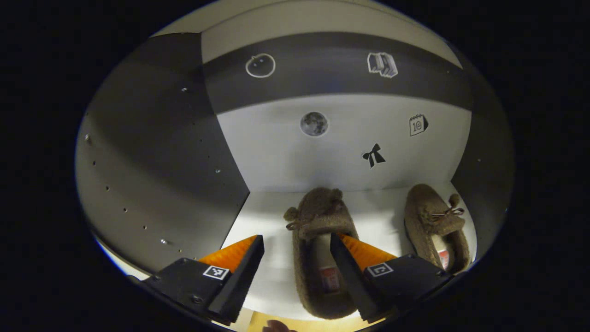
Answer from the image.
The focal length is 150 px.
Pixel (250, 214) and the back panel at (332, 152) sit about 8 in from each other.
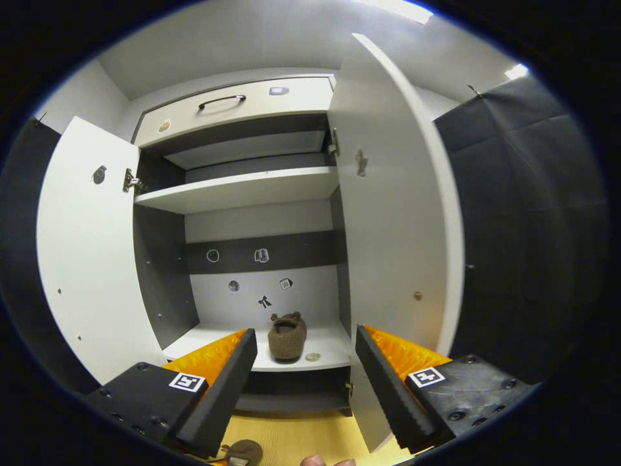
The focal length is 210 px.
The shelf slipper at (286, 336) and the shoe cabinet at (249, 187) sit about 15 in from each other.
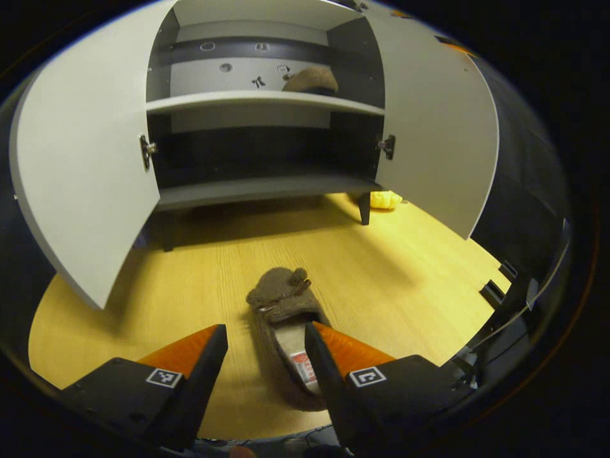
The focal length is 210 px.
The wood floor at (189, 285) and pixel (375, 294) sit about 12 in from each other.
